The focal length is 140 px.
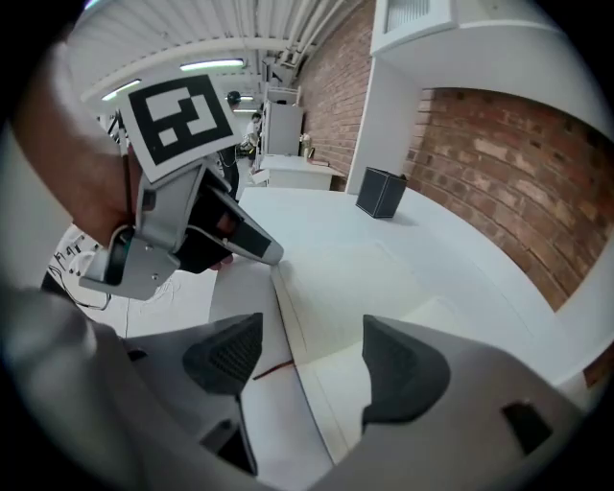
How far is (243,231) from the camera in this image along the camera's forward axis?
113 mm

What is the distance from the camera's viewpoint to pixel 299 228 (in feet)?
0.913

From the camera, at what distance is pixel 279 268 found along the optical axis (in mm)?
190

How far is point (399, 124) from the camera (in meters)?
0.392

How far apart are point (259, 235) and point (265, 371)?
4.63 inches

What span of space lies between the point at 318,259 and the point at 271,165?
40.16 inches

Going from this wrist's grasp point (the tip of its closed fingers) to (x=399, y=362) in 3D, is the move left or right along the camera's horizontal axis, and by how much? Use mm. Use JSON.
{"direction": "right", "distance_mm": 48}

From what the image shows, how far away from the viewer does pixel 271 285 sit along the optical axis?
167mm

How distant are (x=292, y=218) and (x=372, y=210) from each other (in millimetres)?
219

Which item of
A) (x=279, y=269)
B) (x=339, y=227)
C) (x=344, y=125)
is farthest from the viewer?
(x=344, y=125)

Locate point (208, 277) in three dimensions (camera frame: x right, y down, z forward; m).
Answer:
(-0.799, 0.266, 0.997)

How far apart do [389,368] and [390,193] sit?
1.256 ft

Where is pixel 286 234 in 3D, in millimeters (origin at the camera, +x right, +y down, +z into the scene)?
(-42, -17, 258)

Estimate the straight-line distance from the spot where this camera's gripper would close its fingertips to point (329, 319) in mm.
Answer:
51

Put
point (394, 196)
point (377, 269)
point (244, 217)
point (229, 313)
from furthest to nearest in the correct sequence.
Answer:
1. point (394, 196)
2. point (377, 269)
3. point (229, 313)
4. point (244, 217)

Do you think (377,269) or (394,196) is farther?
(394,196)

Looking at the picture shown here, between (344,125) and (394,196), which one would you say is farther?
(344,125)

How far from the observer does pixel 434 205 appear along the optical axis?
397 mm

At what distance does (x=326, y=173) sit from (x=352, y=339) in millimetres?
1083

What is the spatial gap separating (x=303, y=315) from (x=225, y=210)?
0.121 metres

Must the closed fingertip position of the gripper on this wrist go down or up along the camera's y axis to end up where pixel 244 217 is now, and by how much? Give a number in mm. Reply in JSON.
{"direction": "up", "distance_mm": 74}

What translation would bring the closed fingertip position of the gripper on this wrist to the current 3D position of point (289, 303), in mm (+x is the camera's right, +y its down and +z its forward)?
(-15, 12, 43)

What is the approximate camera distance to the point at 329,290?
0.172m

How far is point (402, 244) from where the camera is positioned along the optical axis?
28.8 centimetres

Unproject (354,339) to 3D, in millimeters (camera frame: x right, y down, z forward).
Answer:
(44, 94, 126)

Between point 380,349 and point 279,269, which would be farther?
point 279,269

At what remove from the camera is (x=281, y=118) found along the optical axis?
1.774m
